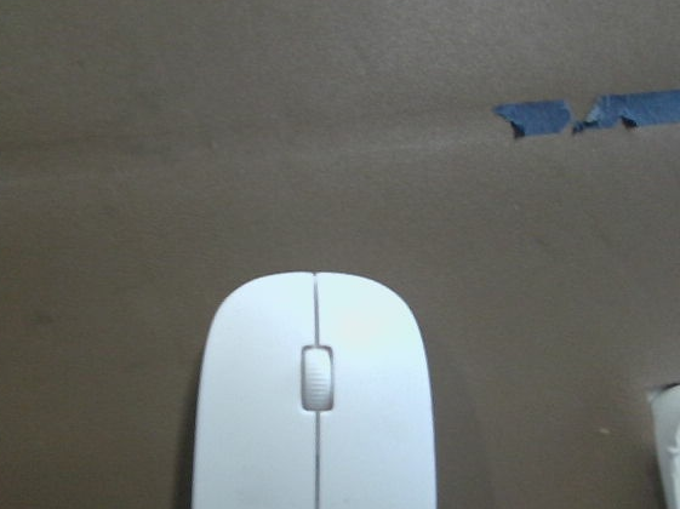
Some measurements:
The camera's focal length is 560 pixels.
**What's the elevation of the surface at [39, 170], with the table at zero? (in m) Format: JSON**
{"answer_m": 0.000}

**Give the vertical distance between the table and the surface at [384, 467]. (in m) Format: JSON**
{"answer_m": 0.025}

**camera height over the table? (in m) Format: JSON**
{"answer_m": 0.156}

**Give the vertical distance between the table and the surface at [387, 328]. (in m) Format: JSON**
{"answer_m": 0.018}

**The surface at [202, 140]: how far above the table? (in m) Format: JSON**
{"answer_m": 0.000}

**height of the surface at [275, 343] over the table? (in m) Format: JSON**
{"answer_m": 0.019}

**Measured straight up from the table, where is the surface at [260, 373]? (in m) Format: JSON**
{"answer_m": 0.021}

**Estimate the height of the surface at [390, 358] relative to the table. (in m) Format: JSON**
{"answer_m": 0.020}

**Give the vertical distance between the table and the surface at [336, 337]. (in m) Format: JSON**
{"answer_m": 0.019}

